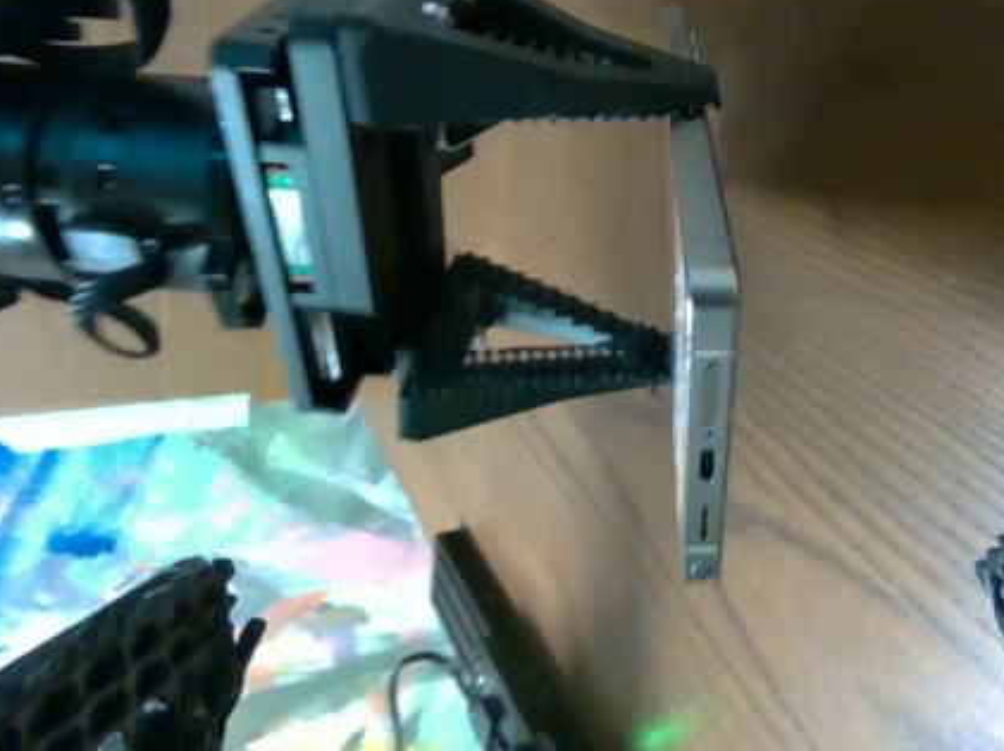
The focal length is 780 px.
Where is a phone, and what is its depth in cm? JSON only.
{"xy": [707, 289], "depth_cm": 11.5}
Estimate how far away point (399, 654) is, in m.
1.078
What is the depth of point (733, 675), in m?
0.300
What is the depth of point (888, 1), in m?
0.222
